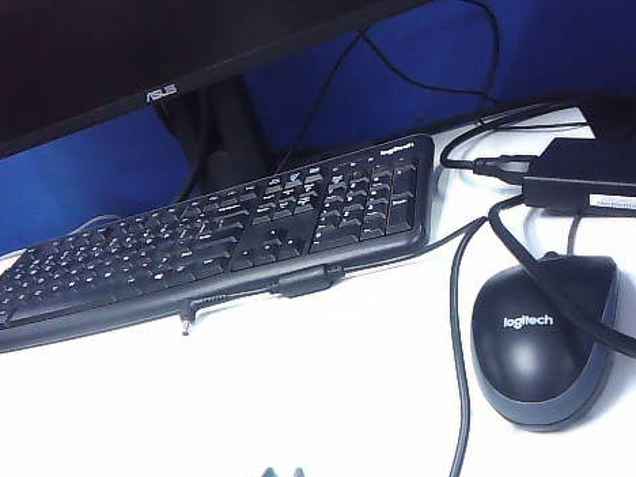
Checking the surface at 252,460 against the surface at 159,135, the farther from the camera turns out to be the surface at 159,135.
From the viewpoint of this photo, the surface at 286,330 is 38.6 centimetres away.
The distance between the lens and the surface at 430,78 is 57.9 centimetres.
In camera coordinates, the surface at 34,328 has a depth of 50.5 centimetres.
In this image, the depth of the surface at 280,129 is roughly 63.1 centimetres.
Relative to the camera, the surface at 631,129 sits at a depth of 49.7 centimetres.
